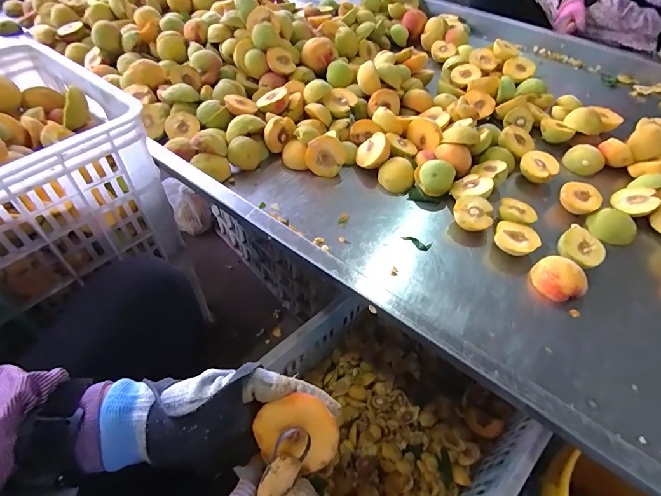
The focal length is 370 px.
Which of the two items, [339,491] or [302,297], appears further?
[302,297]

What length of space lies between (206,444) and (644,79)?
133.6 centimetres

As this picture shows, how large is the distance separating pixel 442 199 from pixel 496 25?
824mm

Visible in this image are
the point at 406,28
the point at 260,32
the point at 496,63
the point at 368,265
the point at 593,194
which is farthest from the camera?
the point at 406,28

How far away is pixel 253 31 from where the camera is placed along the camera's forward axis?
2.547 feet

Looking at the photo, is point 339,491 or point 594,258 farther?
point 339,491

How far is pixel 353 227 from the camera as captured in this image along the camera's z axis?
1.934 feet

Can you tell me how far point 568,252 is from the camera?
0.535 m

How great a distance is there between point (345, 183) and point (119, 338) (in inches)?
17.63

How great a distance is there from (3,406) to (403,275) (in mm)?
436

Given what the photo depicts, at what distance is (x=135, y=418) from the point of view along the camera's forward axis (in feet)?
0.940

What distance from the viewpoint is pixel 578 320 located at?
19.54 inches

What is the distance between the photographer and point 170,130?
70.0cm

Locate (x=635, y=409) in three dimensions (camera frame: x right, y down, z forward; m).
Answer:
(0.352, 0.187, 0.426)

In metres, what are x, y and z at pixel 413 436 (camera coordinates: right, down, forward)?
(0.149, 0.339, 0.665)

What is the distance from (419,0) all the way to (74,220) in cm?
118.2

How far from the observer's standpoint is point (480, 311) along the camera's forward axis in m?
0.500

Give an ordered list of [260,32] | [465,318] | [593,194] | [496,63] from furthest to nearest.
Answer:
[496,63]
[260,32]
[593,194]
[465,318]

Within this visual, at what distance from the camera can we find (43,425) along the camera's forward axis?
0.265m

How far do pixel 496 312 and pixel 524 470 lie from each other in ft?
0.681

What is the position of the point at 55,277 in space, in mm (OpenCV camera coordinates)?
(-382, 41, 513)

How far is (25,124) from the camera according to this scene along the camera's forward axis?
0.542 meters

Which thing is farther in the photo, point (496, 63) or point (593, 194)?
point (496, 63)
